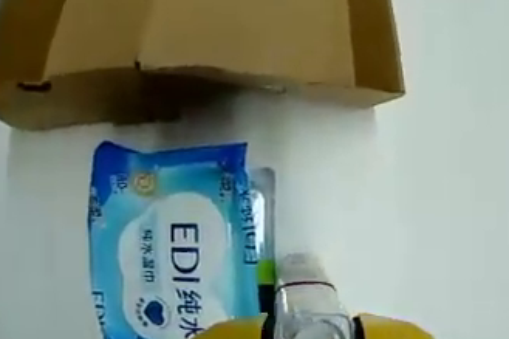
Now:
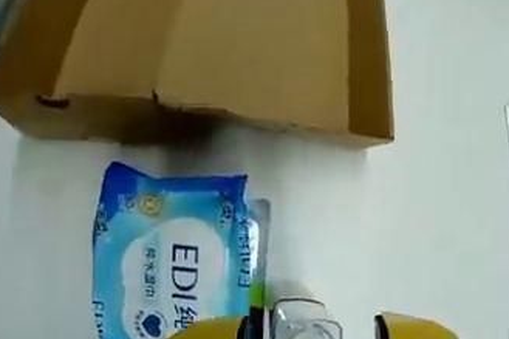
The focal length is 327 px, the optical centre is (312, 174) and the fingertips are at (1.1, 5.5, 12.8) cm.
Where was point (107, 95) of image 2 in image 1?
[88, 70]
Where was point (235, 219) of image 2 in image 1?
[236, 190]
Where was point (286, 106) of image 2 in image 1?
[284, 62]
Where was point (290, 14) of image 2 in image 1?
out of view
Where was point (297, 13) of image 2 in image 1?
out of view
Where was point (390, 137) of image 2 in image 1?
[400, 91]
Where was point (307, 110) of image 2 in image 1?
[306, 65]
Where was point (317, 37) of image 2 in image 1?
out of view
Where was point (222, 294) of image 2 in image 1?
[226, 274]
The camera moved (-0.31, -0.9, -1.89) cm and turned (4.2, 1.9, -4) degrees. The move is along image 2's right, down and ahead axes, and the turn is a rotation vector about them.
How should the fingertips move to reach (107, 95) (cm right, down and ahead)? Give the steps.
Match in image 1: (88, 70)
Lens distortion: too large to triangulate
Estimated depth ≈ 15.7 cm
Right of the camera ≈ -11.7 cm
Down from the camera ≈ -4.5 cm
Offset = (right, down, depth) - fingertips = (-11.7, -4.5, 15.7) - (1.1, 5.5, 12.8) = (-12.8, -10.0, 2.9) cm
Would the fingertips close on that exact spot? no
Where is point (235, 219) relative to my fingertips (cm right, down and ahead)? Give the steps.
Match in image 1: (236, 190)
Lens distortion: small
Corrected for the turn = (236, 190) rotated by (-4.2, -1.9, 4) degrees = (222, 209)
Disparity in x = 222 - 235 = -13 px
Pixels from centre = 222 - 312 = -90 px
Depth = (focal length · move right - pixels from centre · move ahead) / disparity = (327 · (-0.31) - (-90) · (-1.89)) / (-13) = (-101.37 - 170.1) / (-13) = -271.47 / (-13) = 20.9 cm
Right of the camera = (x - centre x) · depth / focal length = (235 - 312) · 20.9 / 327 = -4.9 cm
Down from the camera = (y - centre y) · depth / focal length = (219 - 174) · 20.9 / 327 = 2.9 cm
Offset = (right, down, depth) - fingertips = (-4.9, 2.9, 20.9) - (1.1, 5.5, 12.8) = (-6.0, -2.6, 8.1) cm
Would the fingertips close on that exact spot? no
